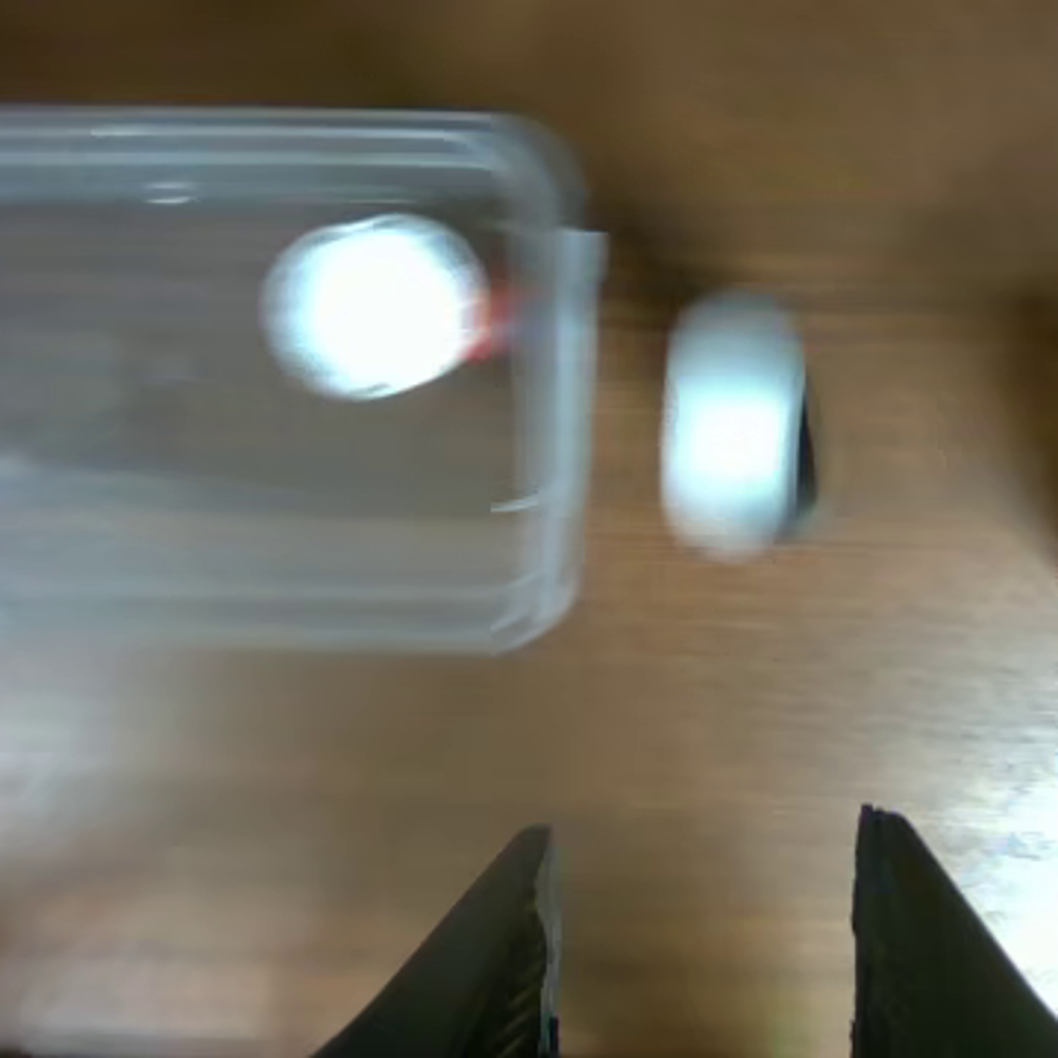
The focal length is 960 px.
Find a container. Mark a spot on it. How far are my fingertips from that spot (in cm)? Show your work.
Where the fingertips would meet: pixel (668, 876), depth ≈ 9.5 cm
Container: pixel (48, 456), depth ≈ 35.3 cm
Forward = object depth - fingertip depth = 35.3 - 9.5 = 25.8 cm
Right of the fingertips ≈ -23.2 cm
Down from the fingertips ≈ -6.1 cm
Straight-line distance = √(forward² + right² + down²) = √(25.8² + (-23.2)² + (-6.1)²) = 35.2 cm
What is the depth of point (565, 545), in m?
0.35
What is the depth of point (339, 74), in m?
0.32
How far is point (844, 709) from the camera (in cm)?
35.5
